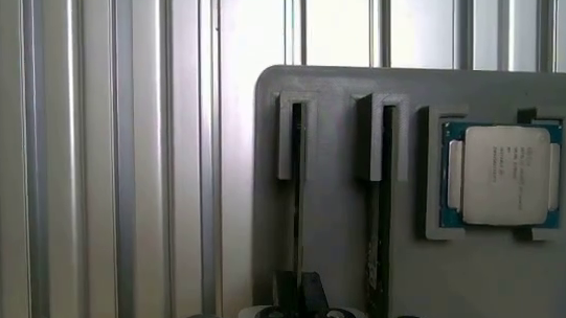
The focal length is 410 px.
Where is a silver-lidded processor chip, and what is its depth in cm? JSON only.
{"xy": [506, 157], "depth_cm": 17.1}
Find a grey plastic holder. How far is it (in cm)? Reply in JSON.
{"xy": [518, 293], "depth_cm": 18.7}
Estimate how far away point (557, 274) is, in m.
0.19
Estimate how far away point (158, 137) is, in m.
0.19
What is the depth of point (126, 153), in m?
0.19
